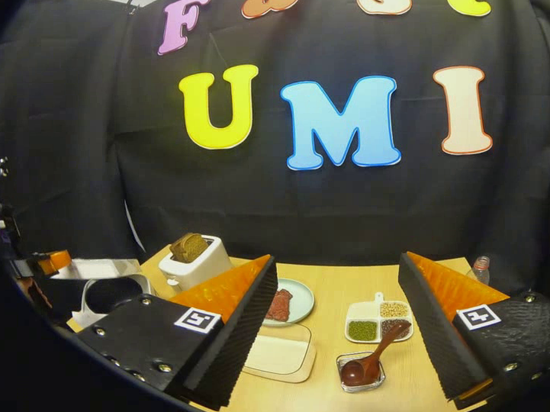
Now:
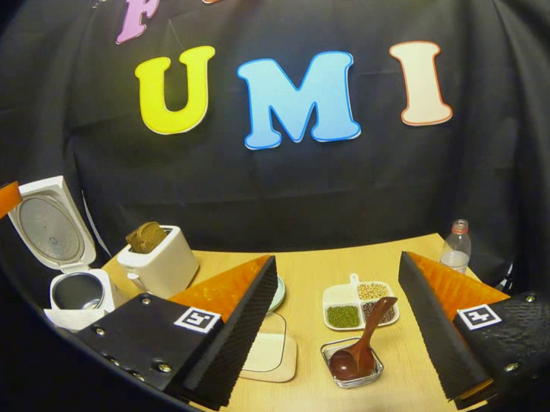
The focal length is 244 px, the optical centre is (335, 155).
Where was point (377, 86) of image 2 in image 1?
[420, 113]
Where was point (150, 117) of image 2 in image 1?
[195, 131]
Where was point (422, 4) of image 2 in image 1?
[466, 24]
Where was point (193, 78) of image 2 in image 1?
[237, 96]
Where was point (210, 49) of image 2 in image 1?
[254, 69]
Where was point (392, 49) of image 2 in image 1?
[436, 75]
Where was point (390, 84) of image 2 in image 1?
[433, 111]
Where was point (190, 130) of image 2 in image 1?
[234, 146]
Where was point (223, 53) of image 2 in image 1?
[267, 72]
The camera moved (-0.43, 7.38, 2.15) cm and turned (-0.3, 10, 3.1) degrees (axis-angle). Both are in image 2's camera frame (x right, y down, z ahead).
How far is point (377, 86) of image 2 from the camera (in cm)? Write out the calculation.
In image 1: (420, 113)
Lens distortion: too large to triangulate
Depth ~ 66.1 cm
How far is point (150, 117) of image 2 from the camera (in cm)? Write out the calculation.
In image 1: (195, 131)
Lens distortion: too large to triangulate
Depth ~ 62.3 cm
